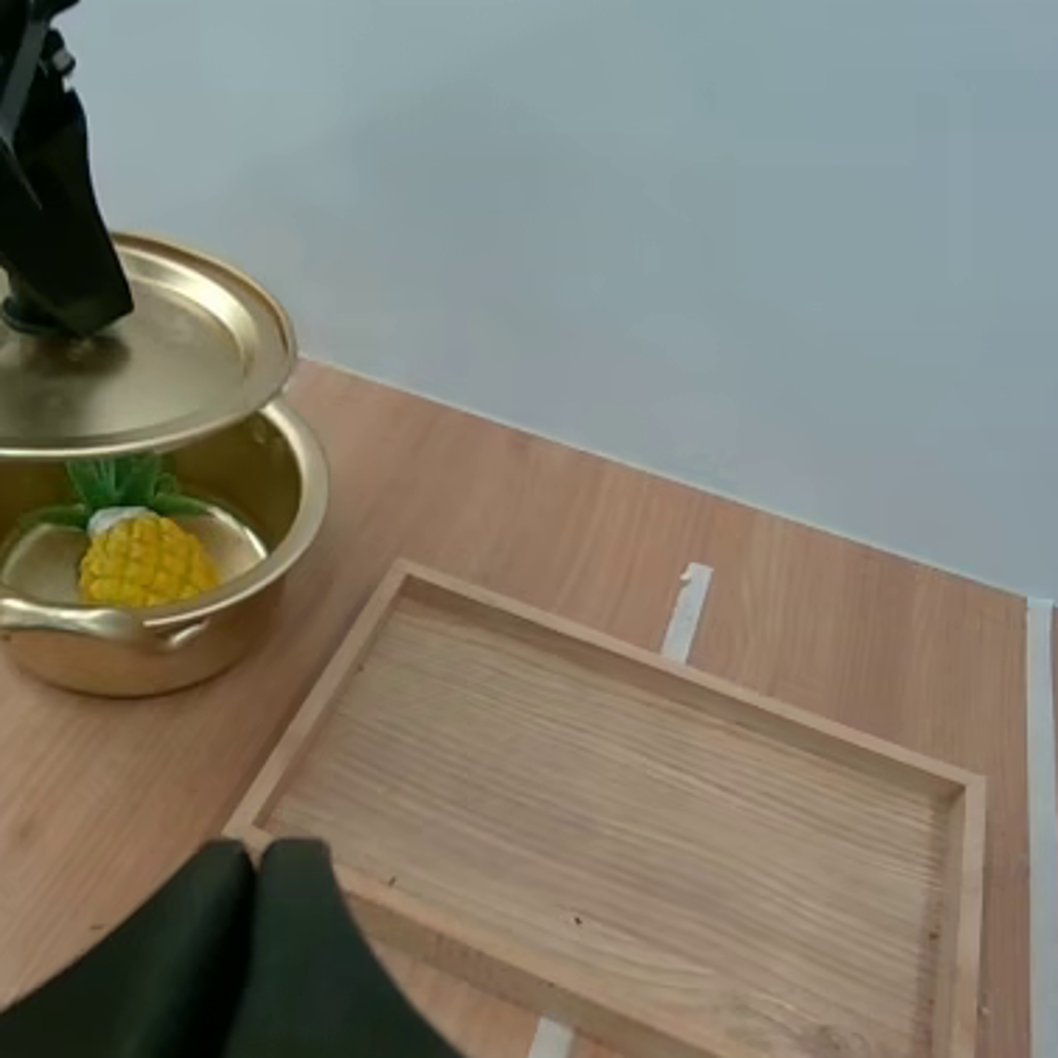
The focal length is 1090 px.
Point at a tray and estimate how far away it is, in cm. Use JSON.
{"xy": [631, 835], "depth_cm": 41.7}
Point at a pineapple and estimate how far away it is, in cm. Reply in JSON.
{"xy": [141, 558], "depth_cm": 43.0}
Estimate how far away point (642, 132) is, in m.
0.467
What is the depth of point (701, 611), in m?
0.516
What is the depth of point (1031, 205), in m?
0.427
